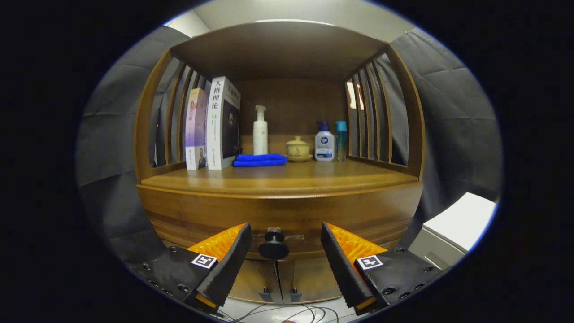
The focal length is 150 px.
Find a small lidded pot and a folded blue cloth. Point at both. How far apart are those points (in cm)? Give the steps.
Small lidded pot: at (297, 148), depth: about 40.5 cm
Folded blue cloth: at (260, 158), depth: about 35.7 cm
Difference across the image: about 10.2 cm
Depth difference = 40.5 - 35.7 = 4.8 cm
Distance = sqrt(difference across the image^2 + depth difference^2) = sqrt(10.2^2 + 4.8^2) = 11.3 cm
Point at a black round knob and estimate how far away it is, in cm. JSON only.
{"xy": [273, 247], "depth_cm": 13.8}
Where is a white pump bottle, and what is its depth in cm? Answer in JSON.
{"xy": [260, 132], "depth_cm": 40.5}
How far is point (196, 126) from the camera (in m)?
0.292
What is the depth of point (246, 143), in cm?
50.0
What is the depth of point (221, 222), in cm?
17.2
